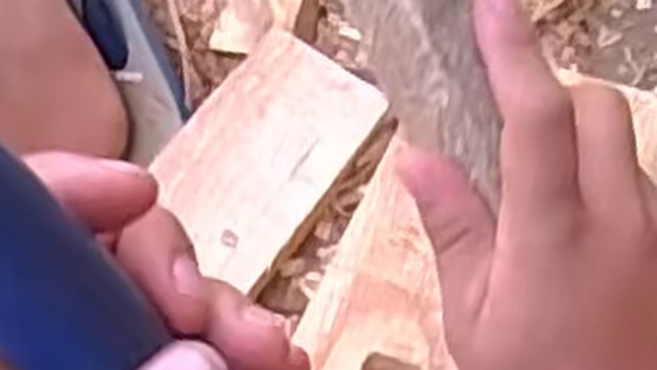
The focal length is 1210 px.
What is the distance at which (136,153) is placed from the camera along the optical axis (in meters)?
0.560

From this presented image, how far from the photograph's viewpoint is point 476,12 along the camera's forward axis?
35.1cm

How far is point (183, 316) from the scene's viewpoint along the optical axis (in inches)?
9.58

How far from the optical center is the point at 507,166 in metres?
0.345

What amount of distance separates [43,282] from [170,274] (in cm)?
3.7

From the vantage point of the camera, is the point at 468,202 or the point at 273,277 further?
the point at 273,277

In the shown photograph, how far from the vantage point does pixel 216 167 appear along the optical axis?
529 mm

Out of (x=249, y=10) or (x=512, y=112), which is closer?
(x=512, y=112)

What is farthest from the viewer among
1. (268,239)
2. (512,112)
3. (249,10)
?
(249,10)

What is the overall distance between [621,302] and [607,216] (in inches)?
1.00

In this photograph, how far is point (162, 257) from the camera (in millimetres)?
243

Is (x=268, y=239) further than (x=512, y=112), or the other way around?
(x=268, y=239)

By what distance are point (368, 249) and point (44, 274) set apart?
0.813 ft

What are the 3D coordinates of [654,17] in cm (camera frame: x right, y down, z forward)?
(14.0, -7.2, 51.0)

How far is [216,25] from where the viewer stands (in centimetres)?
57.9

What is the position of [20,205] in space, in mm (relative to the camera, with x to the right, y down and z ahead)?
(-49, 3, 202)

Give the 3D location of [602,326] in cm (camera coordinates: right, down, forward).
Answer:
(7.8, 4.1, 34.4)

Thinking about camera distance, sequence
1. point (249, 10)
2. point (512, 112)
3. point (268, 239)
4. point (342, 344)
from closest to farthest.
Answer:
point (512, 112) < point (342, 344) < point (268, 239) < point (249, 10)

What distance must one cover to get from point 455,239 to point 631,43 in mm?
187

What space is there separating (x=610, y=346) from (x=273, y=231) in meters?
0.205

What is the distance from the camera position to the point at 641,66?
1.655ft

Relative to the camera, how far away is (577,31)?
0.523 meters

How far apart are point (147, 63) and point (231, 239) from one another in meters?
0.097
